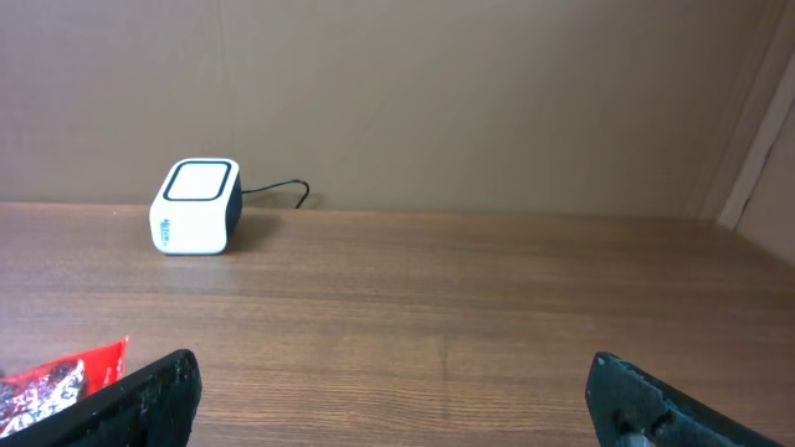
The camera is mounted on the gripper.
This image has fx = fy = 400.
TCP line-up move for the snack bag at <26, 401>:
left 233 mm / down 138 mm
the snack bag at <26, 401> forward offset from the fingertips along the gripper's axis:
110 mm
